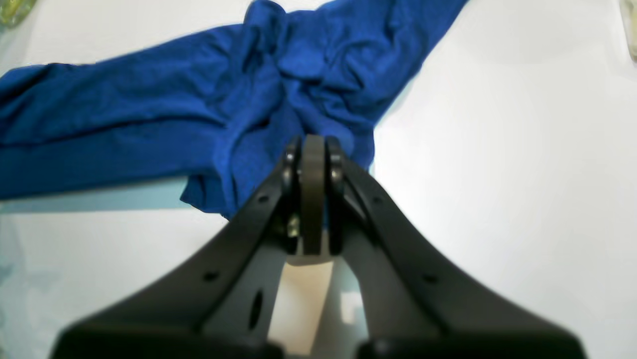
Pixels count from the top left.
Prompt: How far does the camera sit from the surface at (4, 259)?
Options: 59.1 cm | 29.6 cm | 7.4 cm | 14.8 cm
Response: 29.6 cm

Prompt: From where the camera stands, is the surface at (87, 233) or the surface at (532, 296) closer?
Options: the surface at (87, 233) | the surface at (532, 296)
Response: the surface at (532, 296)

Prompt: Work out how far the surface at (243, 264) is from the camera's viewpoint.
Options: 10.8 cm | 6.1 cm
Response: 6.1 cm

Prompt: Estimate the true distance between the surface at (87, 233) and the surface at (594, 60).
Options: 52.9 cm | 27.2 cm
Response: 52.9 cm

